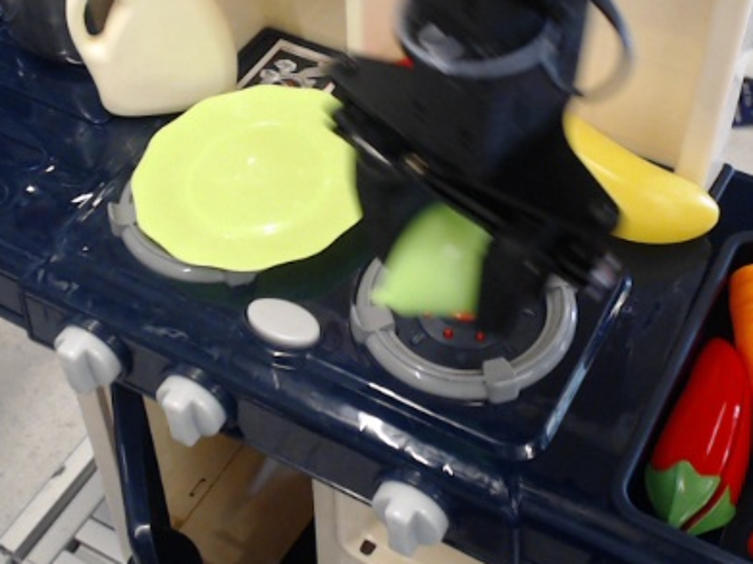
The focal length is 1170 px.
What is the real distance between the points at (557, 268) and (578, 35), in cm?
6.6
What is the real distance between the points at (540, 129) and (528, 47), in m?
0.048
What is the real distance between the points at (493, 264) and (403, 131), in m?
0.046
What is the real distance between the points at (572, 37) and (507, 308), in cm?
8.2
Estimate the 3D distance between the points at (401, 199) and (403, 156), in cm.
2.0
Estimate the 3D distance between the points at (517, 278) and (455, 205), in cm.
3.1
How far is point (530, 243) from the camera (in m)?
0.325
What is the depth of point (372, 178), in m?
0.351
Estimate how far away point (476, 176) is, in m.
0.320
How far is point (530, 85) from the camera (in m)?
0.312
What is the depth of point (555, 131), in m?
0.333
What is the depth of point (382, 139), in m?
0.349
